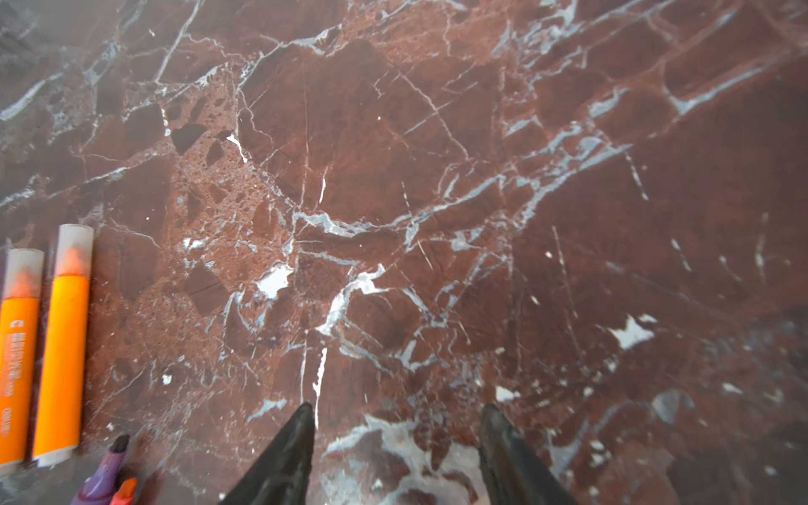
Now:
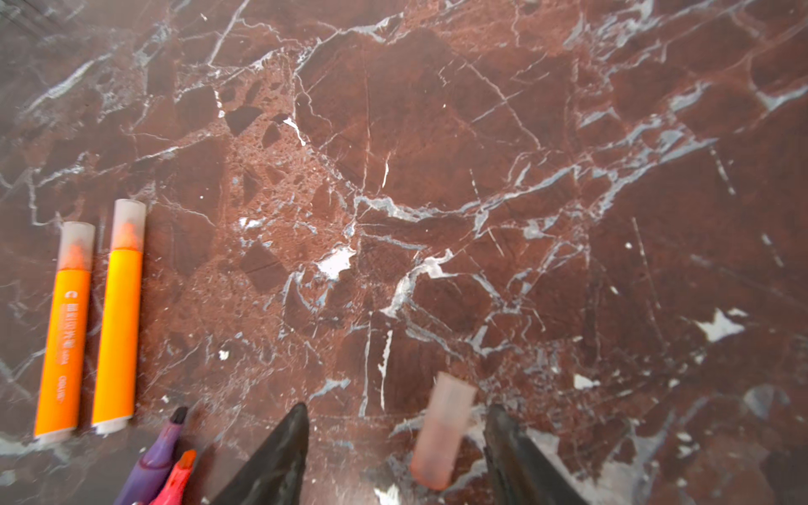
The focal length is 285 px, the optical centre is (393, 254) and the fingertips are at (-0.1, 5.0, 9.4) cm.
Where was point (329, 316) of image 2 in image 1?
[267, 336]
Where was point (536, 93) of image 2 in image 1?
[465, 102]
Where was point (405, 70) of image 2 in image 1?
[342, 83]
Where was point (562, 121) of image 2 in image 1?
[489, 130]
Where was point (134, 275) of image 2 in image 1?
[79, 301]
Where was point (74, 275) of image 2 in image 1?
[20, 303]
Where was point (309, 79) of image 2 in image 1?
[251, 94]
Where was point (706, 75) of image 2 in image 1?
[623, 81]
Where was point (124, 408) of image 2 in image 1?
[68, 438]
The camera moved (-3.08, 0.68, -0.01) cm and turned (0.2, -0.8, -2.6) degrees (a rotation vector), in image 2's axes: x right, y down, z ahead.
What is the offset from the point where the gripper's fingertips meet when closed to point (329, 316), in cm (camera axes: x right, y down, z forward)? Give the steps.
Match in image 1: (267, 336)
Lens distortion: small
Corrected for the turn = (267, 336) rotated by (-0.2, 0.8, 2.6) degrees = (268, 331)
Disparity in x = 268 - 329 = -61 px
Pixels from centre = 268 - 393 = -125 px
Depth = (focal length × move right - pixels from centre × move ahead) / disparity = (285 × (-3.08) - (-125) × (-0.01)) / (-61) = (-877.8 - 1.25) / (-61) = -879.05 / (-61) = 14.4 cm
Right of the camera ≈ -3.3 cm
Down from the camera ≈ 2.9 cm
From the fingertips = (right, down, depth) - fingertips = (-3.3, 2.9, 14.4) - (-0.1, 5.0, 9.4) = (-3.2, -2.1, 5.0) cm
Between the fingers? no
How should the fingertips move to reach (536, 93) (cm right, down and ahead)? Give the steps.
Match in image 1: (465, 102)
Lens distortion: small
Corrected for the turn = (465, 102) rotated by (-0.2, 0.8, 2.6) degrees = (476, 106)
Disparity in x = 476 - 536 = -60 px
Pixels from centre = 476 - 393 = 83 px
Depth = (focal length × move right - pixels from centre × move ahead) / disparity = (285 × (-3.08) - 83 × (-0.01)) / (-60) = (-877.8 - (-0.83)) / (-60) = -876.97 / (-60) = 14.6 cm
Right of the camera ≈ 7.4 cm
Down from the camera ≈ -7.8 cm
From the fingertips = (right, down, depth) - fingertips = (7.4, -7.8, 14.6) - (-0.1, 5.0, 9.4) = (7.5, -12.8, 5.2) cm
Between the fingers? no
